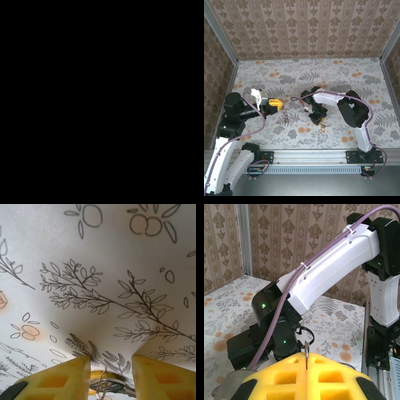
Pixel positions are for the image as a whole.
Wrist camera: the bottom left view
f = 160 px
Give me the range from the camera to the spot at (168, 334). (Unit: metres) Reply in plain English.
The estimated depth of the spot at (168, 334) from the camera is 0.072 m.
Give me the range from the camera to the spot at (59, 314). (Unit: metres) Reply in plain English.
The estimated depth of the spot at (59, 314) from the camera is 0.072 m.
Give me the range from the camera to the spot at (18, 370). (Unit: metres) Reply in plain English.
The estimated depth of the spot at (18, 370) from the camera is 0.122 m.
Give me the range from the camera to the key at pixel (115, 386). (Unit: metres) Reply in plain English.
The estimated depth of the key at pixel (115, 386) from the camera is 0.111 m.
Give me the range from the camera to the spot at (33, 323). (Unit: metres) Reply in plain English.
The estimated depth of the spot at (33, 323) from the camera is 0.080 m.
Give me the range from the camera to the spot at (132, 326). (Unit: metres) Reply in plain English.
The estimated depth of the spot at (132, 326) from the camera is 0.071 m.
